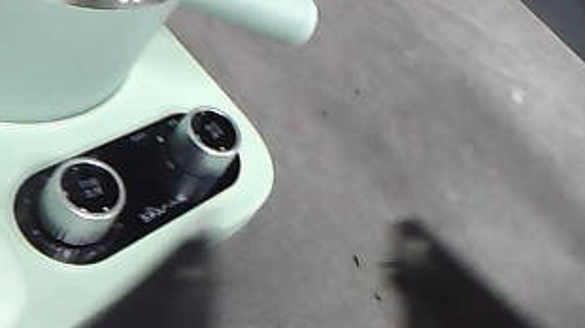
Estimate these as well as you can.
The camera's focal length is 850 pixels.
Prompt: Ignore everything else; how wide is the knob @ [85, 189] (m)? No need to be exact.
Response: 0.03

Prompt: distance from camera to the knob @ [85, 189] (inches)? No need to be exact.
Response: 14

